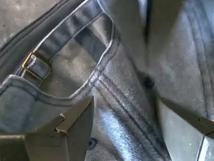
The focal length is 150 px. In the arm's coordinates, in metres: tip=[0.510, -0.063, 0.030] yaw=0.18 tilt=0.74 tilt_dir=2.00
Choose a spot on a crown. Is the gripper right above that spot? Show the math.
Crown: at (122, 95)
Spot straight below the gripper: (127, 105)
Offset right in the image ~ -0.003 m
Offset up in the image ~ 0.006 m
Image right, in the arm's axes = (cos(yaw), sin(yaw)) = (cos(0.18), sin(0.18)) = (0.984, 0.179)
Image up, in the arm's axes = (-sin(yaw), cos(yaw)) = (-0.179, 0.984)
Move = offset right * image right + offset up * image up = -0.003 * (0.984, 0.179) + 0.006 * (-0.179, 0.984) = (-0.004, 0.005) m
Target = tip + move = (0.510, -0.063) + (-0.004, 0.005) = (0.506, -0.058) m
Distance to move = sqrt((-0.004)**2 + 0.005**2) = 0.006 m
Lined up (within 0.02 m)? 0.006 < 0.02, so yes
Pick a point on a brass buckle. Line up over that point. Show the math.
Brass buckle: at (34, 63)
Spot straight below the gripper: (127, 105)
Offset right in the image ~ -0.081 m
Offset up in the image ~ 0.039 m
Image right, in the arm's axes = (cos(yaw), sin(yaw)) = (cos(0.18), sin(0.18)) = (0.984, 0.179)
Image up, in the arm's axes = (-sin(yaw), cos(yaw)) = (-0.179, 0.984)
Move = offset right * image right + offset up * image up = -0.081 * (0.984, 0.179) + 0.039 * (-0.179, 0.984) = (-0.087, 0.024) m
Target = tip + move = (0.510, -0.063) + (-0.087, 0.024) = (0.423, -0.039) m
Distance to move = sqrt((-0.087)**2 + 0.024**2) = 0.090 m
Lined up to begin with (within 0.02 m)? 0.090 >= 0.02, so no
